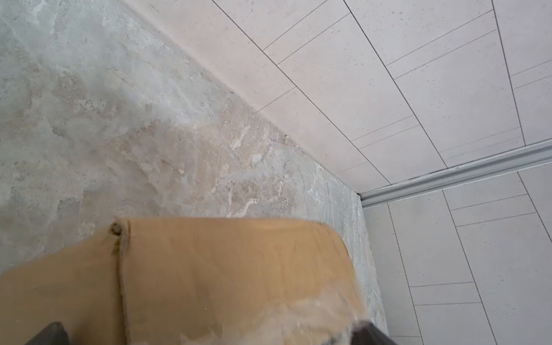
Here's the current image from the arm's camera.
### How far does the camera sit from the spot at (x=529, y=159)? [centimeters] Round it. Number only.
74

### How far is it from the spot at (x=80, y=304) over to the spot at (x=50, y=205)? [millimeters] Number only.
151

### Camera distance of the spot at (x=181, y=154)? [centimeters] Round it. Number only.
34

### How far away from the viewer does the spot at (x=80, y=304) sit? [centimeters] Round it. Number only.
10

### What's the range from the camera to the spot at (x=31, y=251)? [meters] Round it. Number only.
0.18

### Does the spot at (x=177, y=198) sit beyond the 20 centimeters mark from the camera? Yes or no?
Yes

